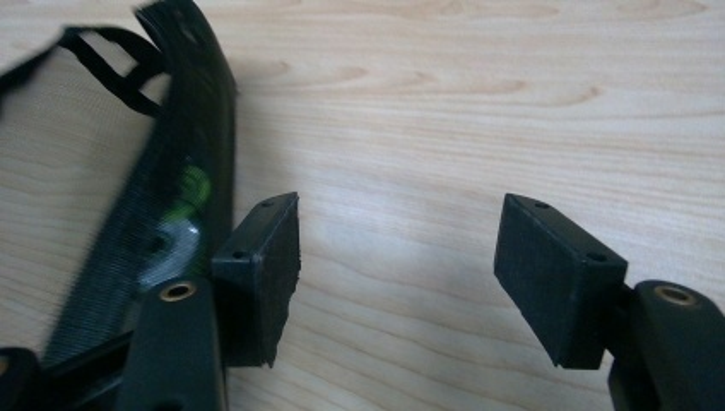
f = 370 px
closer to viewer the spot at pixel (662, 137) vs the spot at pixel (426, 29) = The spot at pixel (662, 137)
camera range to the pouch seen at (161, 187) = 12.7 centimeters
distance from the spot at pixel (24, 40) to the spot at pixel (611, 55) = 42.3 centimeters
